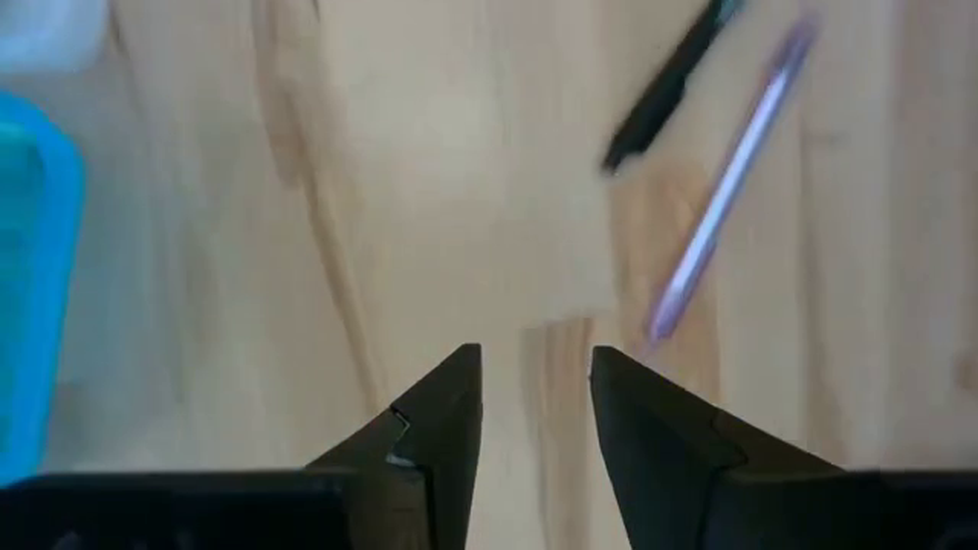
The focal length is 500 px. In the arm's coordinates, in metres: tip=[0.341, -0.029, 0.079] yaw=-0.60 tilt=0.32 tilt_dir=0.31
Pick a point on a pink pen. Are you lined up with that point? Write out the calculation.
Pink pen: at (726, 193)
Where the gripper would land: (480, 312)
Gap right in the picture: about 0.101 m
Gap up in the picture: about 0.045 m
Picture right, in the arm's axes = (cos(yaw), sin(yaw)) = (cos(-0.60), sin(-0.60)) = (0.825, -0.565)
Picture up, in the arm's axes = (-sin(yaw), cos(yaw)) = (0.565, 0.825)
Move = gap right * picture right + gap up * picture up = 0.101 * (0.825, -0.565) + 0.045 * (0.565, 0.825) = (0.109, -0.020) m
New position = tip + move = (0.341, -0.029) + (0.109, -0.020) = (0.450, -0.049) m
Length of the move = sqrt(0.109^2 + (-0.020)^2) = 0.111 m
Lined up (within 0.02 m)? 0.111 >= 0.02, so no
